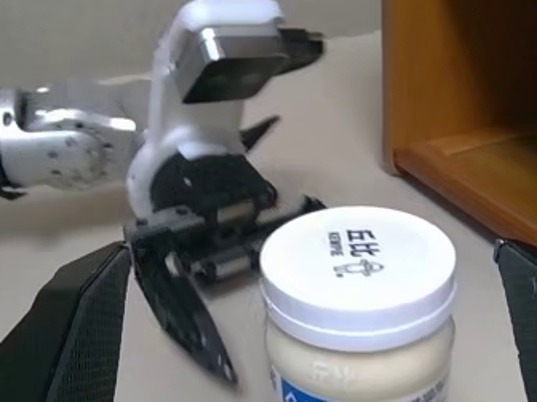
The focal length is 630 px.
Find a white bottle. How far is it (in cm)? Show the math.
Position in the image: (358, 281)
Endpoints: (270, 371), (448, 371)
Apparent size = 448 − 270 = 178 px
Real size ≈ 5.2 cm
Depth = focal length × real size / apparent size = 630 × 5.2 / 178 = 18.4 cm
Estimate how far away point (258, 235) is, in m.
0.297
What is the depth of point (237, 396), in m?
0.268
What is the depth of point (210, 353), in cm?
26.6
